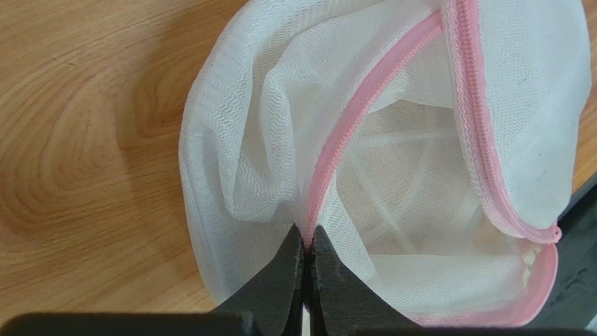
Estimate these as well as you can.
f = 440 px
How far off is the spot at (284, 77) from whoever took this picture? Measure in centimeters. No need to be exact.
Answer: 13 cm.
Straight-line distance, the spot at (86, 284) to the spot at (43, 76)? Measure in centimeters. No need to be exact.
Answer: Just about 6 cm.
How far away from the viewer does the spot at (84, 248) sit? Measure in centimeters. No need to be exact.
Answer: I'd estimate 13 cm.
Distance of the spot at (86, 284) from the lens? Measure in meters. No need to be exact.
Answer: 0.14 m from the camera.
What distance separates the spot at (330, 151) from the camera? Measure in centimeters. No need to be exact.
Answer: 13 cm, roughly.
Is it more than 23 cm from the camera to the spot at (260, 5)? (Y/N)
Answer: N
